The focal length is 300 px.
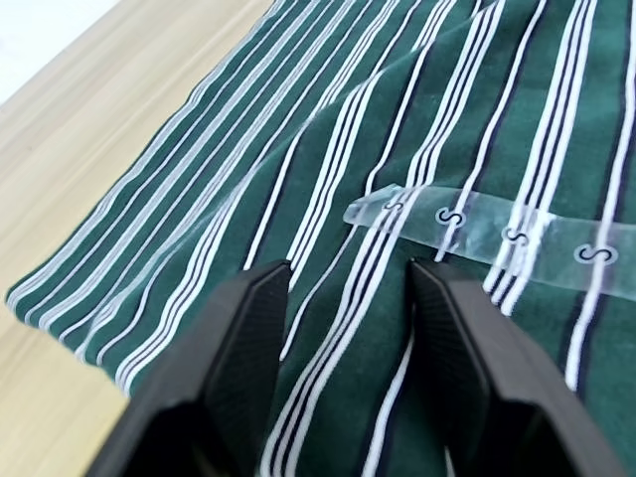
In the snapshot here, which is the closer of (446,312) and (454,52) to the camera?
(446,312)

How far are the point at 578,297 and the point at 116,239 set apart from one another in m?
0.217

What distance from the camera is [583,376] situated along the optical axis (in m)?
0.073

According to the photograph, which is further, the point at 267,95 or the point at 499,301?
the point at 267,95

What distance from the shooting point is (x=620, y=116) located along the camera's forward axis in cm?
10.1

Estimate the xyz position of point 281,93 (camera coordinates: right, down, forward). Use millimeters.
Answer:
(-31, -108, 204)

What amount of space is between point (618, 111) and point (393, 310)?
105mm

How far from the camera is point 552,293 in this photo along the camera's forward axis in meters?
0.085

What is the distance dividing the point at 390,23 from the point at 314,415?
0.768ft

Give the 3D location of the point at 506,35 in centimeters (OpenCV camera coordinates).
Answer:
(7.9, -9.7, 13.2)

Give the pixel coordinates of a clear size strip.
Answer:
[478, 230]

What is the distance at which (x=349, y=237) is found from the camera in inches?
4.43

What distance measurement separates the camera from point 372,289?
9.4 centimetres

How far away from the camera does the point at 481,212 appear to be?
0.101 meters

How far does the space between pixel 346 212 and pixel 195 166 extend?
12.3 cm

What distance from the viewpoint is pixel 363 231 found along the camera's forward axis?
0.110 meters

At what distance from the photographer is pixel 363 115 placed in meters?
0.139

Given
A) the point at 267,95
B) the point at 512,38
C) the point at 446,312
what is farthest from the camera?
the point at 267,95
